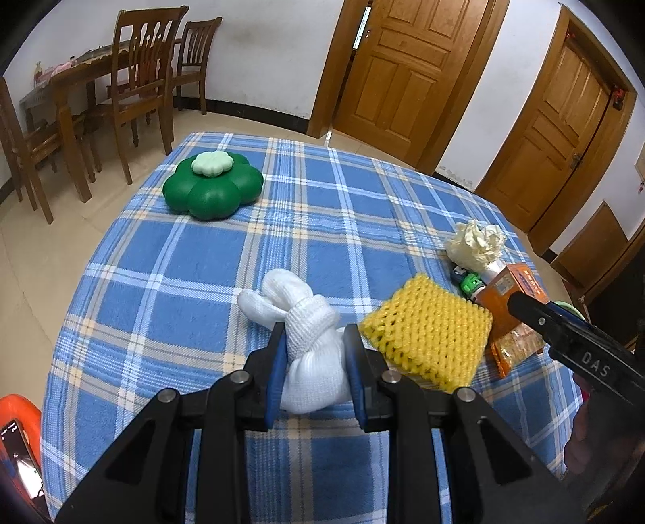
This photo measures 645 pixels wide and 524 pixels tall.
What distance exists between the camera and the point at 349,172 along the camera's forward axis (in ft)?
0.996

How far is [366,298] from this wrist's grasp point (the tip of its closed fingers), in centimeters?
6.5

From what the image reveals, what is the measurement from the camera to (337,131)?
190.0 centimetres

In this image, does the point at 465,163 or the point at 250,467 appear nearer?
the point at 250,467

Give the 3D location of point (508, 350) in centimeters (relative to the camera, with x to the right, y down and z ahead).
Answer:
(16.5, 7.4, 16.1)

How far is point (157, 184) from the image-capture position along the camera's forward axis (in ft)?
0.699

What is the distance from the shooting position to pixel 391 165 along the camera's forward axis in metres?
0.354

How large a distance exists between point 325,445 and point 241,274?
0.127 metres

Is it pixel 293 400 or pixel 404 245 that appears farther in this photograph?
pixel 404 245

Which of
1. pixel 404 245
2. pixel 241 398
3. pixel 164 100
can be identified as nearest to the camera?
pixel 241 398

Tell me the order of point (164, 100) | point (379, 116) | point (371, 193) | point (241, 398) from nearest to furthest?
point (241, 398) < point (371, 193) < point (164, 100) < point (379, 116)

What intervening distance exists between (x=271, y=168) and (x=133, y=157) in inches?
61.09

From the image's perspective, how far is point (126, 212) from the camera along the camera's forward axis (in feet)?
0.591

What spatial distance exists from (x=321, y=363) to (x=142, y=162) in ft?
5.417

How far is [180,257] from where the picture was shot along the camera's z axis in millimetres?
167

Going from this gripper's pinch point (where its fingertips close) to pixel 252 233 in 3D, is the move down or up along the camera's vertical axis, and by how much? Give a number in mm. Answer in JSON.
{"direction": "up", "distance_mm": 62}

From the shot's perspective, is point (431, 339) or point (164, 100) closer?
point (431, 339)

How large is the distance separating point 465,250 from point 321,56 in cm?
175.3

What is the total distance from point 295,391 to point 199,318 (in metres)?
0.084

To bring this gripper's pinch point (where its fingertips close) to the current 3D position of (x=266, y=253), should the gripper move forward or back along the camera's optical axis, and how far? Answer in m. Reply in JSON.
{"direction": "forward", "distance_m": 0.059}

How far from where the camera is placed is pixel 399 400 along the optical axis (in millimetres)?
63

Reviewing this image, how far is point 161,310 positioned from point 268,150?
9.67 inches

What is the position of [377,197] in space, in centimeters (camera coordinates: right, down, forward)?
(6.8, -8.2, 28.0)

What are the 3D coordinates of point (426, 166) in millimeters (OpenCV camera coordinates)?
(775, -730, 1579)

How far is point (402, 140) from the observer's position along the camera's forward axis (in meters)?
1.709

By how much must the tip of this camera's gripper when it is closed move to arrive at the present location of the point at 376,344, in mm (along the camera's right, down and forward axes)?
(37, 16, 22)

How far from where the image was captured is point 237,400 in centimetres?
6.4
